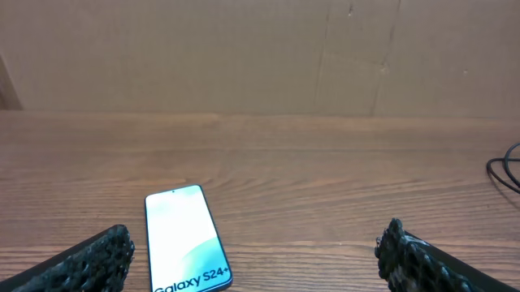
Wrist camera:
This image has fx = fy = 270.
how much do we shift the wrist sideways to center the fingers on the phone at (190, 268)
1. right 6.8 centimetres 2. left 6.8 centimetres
2
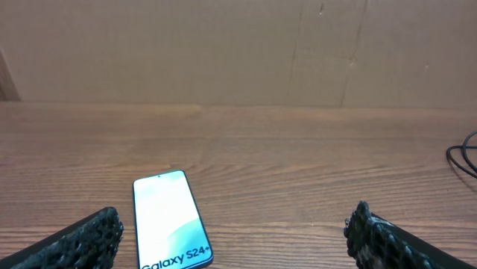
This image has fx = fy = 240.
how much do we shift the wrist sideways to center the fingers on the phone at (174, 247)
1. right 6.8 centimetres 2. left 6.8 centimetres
2
